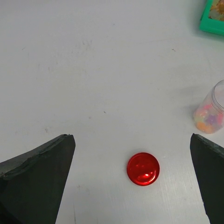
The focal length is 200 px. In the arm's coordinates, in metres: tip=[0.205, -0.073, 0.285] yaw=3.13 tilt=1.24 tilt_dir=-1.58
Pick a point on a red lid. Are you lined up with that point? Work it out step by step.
Red lid: at (143, 168)
Spot straight below the gripper: (134, 171)
Gap right in the image ≈ 0.017 m
Gap up in the image ≈ 0.006 m
Image right, in the arm's axes = (cos(yaw), sin(yaw)) = (cos(3.13), sin(3.13)) = (-1.000, 0.012)
Image up, in the arm's axes = (-sin(yaw), cos(yaw)) = (-0.012, -1.000)
Move = gap right × image right + gap up × image up = 0.017 × (-1.000, 0.012) + 0.006 × (-0.012, -1.000) = (-0.017, -0.006) m
New position = tip + move = (0.205, -0.073) + (-0.017, -0.006) = (0.188, -0.079) m
Length of the move = √((-0.017)² + (-0.006)²) = 0.018 m
Lined up (within 0.02 m)? 0.018 < 0.02, so yes
